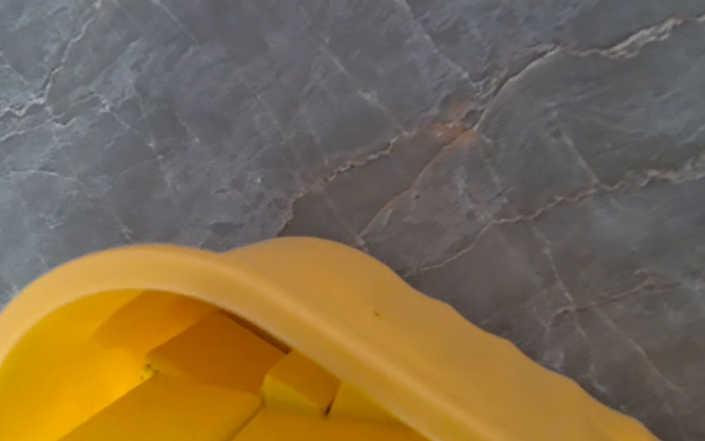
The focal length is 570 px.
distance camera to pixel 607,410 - 13.2 cm
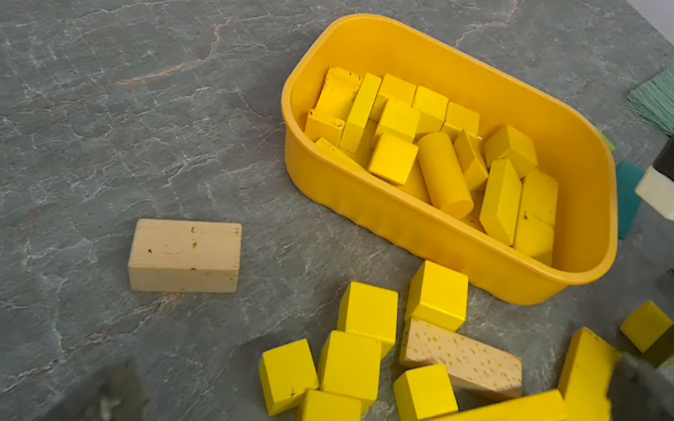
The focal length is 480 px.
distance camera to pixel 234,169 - 36.1 cm
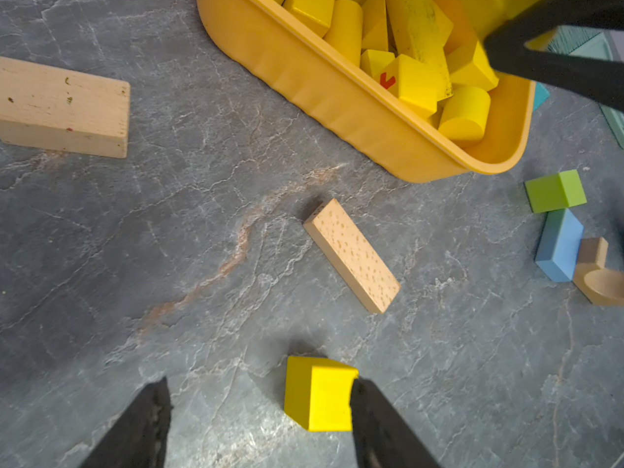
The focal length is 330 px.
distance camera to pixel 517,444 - 30.0 cm
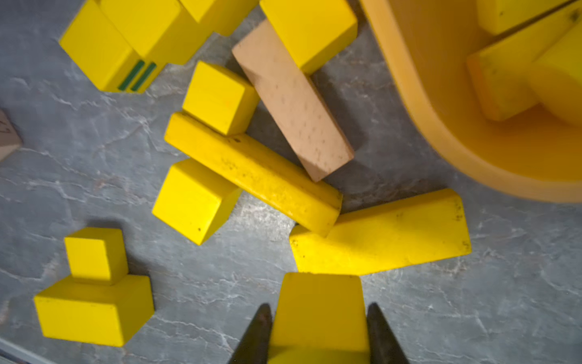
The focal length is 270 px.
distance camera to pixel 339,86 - 13.8 cm
